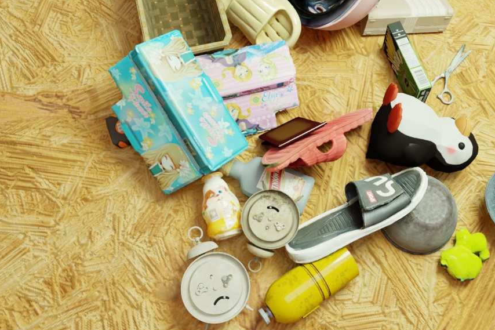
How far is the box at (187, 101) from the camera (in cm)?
84.8
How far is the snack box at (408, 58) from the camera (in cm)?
100.6
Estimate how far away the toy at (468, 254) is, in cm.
91.0
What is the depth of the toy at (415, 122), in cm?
94.8
